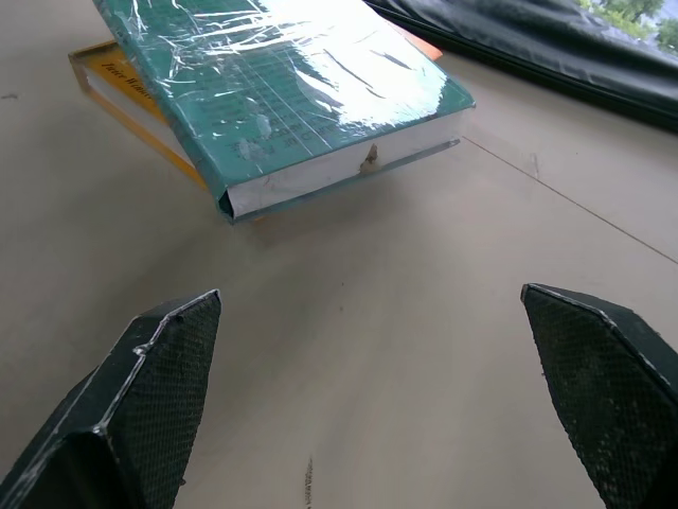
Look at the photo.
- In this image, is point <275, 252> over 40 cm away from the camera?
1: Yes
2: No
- 2
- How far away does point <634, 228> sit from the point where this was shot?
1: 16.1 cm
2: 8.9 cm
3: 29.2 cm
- 3
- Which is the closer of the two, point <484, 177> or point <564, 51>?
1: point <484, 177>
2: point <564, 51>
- 1
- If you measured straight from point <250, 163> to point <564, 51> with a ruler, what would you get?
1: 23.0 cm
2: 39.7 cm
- 2
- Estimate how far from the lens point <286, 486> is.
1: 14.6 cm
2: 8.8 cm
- 1
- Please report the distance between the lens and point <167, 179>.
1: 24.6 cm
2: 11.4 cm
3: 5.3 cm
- 1
